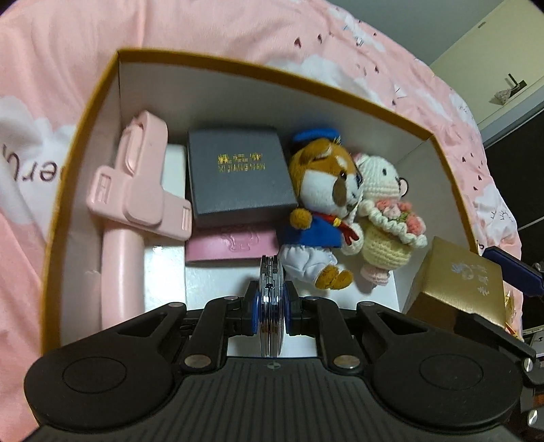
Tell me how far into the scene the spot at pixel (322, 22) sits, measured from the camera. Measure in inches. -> 14.8 in.
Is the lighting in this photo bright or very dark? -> Bright
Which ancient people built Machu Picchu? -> The Inca built Machu Picchu.
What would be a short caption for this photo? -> Toys and blocks in an open container
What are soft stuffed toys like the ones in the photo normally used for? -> They are normally used for children to play with or cuddle.
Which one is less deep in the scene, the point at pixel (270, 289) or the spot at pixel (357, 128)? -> The point at pixel (270, 289).
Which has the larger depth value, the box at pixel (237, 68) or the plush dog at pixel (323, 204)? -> The plush dog.
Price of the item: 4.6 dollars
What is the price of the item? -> 4.6 dollars
